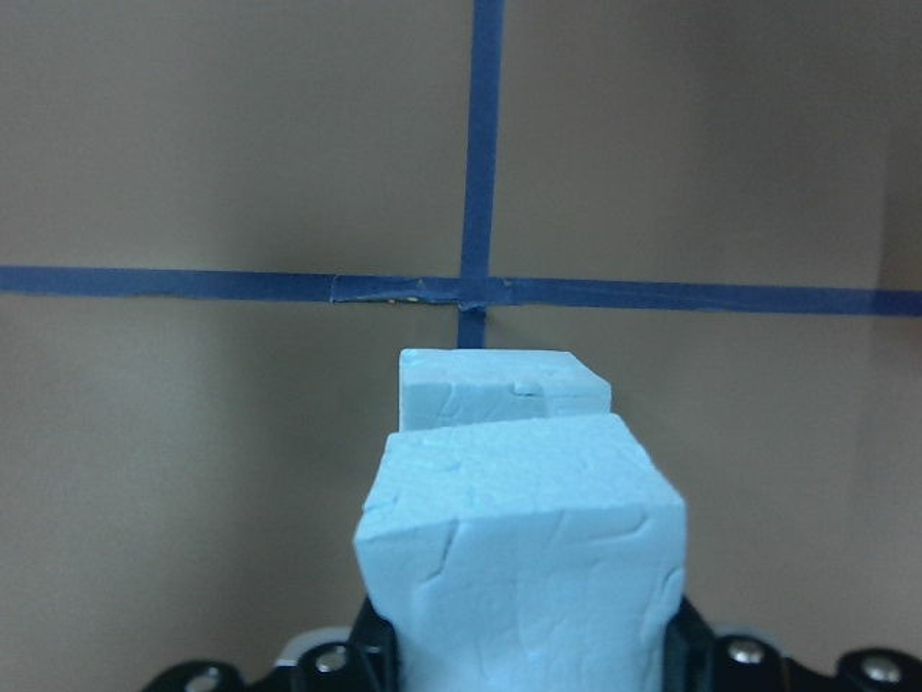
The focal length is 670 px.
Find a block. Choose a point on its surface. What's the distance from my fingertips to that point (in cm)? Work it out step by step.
Where the fingertips would meet: at (516, 588), depth ≈ 16.0 cm
Block: at (479, 385), depth ≈ 19.0 cm
Ahead = object depth - fingertip depth = 19.0 - 16.0 = 3.0 cm
Right of the fingertips ≈ -0.8 cm
Down from the fingertips ≈ -4.7 cm
Total distance = √(ahead² + right² + down²) = √(3.0² + (-0.8)² + (-4.7)²) = 5.6 cm
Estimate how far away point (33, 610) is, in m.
0.247
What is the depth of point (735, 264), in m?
0.244
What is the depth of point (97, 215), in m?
0.227
